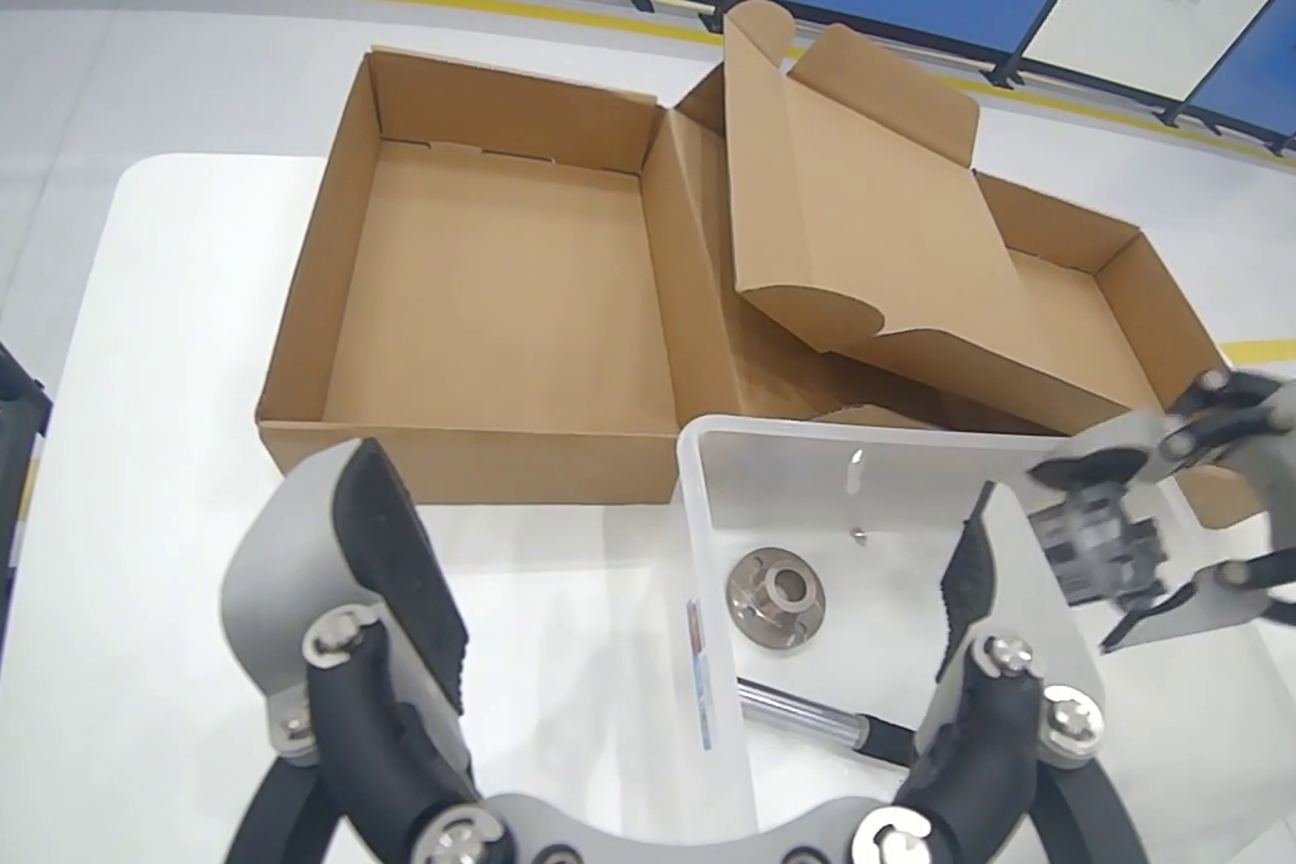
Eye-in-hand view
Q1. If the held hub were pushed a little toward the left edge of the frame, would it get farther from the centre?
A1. no

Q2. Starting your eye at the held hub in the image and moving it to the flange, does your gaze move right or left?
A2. left

